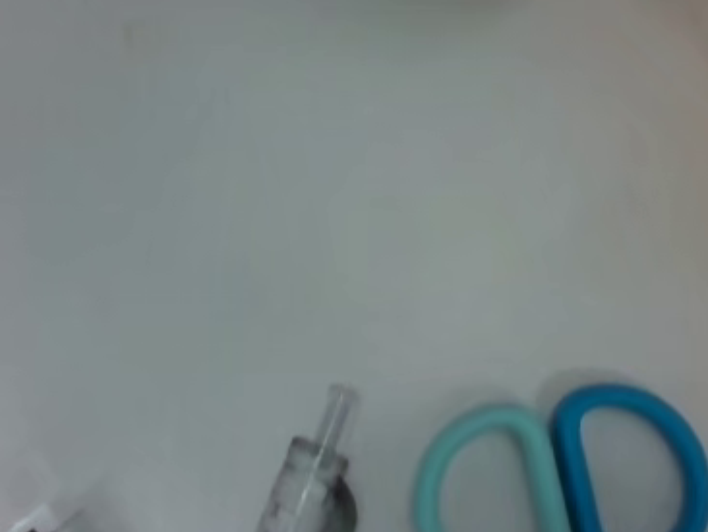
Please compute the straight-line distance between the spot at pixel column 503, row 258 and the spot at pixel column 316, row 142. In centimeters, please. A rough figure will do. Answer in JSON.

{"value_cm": 4}

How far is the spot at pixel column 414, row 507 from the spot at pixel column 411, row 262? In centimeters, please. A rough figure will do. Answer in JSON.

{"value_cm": 4}

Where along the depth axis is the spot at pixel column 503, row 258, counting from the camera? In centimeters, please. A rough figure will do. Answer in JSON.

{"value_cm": 21}

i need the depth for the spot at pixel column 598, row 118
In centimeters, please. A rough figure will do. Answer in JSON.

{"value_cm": 22}

